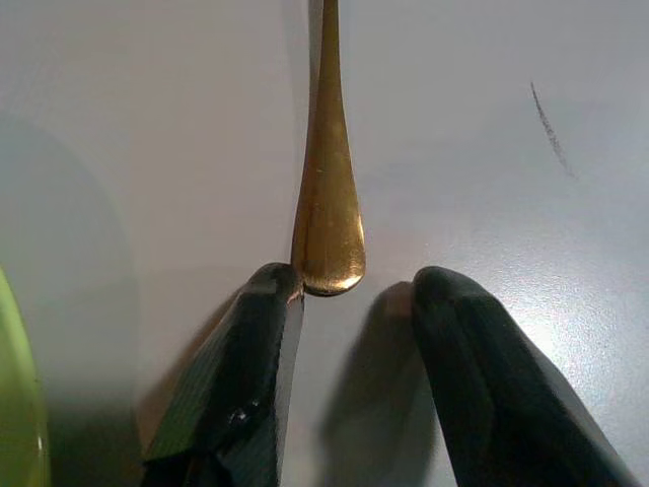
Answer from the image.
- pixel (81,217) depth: 10.9 cm
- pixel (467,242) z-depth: 11.1 cm
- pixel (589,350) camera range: 10.3 cm
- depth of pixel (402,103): 12.6 cm
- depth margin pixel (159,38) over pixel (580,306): 2.5 cm
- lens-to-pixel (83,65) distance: 12.7 cm
